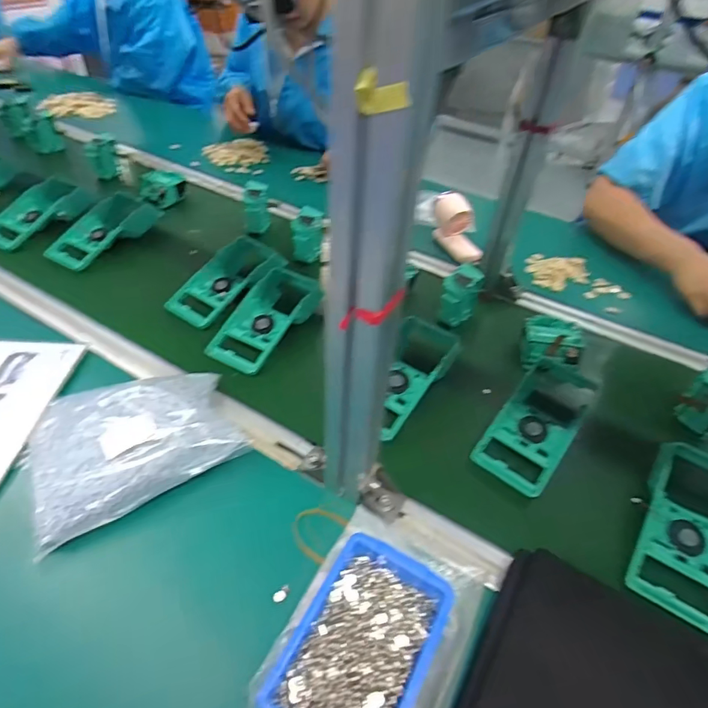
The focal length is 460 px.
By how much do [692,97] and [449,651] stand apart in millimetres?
924

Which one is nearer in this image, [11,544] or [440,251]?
[11,544]

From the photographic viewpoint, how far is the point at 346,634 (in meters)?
0.372

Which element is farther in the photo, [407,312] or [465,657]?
[407,312]

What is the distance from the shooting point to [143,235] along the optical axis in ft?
2.710

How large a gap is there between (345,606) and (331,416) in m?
0.157

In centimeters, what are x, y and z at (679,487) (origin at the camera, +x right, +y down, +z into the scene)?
(38.0, 15.6, 53.8)

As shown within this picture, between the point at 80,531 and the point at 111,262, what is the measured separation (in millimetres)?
480

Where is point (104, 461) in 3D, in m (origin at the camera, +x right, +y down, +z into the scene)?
(-0.246, 0.106, 0.455)

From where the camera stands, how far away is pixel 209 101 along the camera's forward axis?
4.724 ft

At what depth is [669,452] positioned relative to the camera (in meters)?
0.509

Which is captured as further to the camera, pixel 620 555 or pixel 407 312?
pixel 407 312

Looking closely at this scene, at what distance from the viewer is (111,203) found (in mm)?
820

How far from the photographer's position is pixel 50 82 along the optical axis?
1856mm

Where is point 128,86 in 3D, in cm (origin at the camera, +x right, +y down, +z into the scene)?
(-64.4, -76.5, 131.8)

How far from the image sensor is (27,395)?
0.555 metres

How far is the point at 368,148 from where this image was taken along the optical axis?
0.769ft

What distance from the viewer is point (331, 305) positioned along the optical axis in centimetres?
31.8

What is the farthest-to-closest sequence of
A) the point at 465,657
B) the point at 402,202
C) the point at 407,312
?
the point at 407,312, the point at 465,657, the point at 402,202

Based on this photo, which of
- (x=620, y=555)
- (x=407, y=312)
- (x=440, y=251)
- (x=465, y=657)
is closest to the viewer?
(x=465, y=657)

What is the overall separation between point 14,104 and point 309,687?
134.2cm

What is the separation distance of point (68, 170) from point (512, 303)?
41.47 inches

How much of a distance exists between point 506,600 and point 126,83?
5.097 feet
